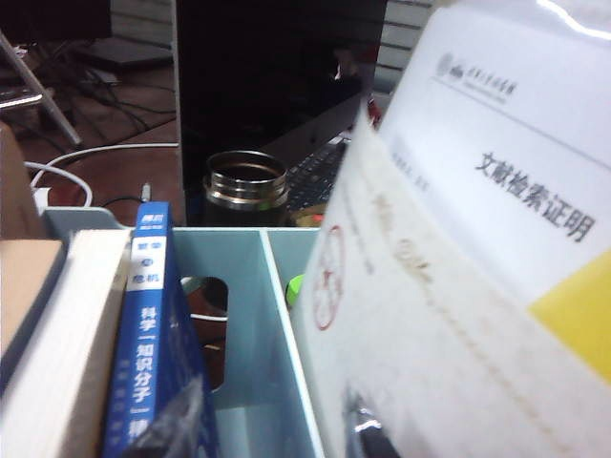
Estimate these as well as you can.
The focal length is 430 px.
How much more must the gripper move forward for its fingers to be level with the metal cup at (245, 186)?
291 mm.

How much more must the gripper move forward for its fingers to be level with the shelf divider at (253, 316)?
163 mm.

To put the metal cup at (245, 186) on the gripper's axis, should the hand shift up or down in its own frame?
Down.

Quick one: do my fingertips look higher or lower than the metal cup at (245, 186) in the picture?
Lower.

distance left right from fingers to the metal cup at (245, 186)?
Left: 54 mm.

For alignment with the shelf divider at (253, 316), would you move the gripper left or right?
Left.

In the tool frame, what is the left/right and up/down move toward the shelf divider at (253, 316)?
Left: 33 mm, then down: 114 mm.

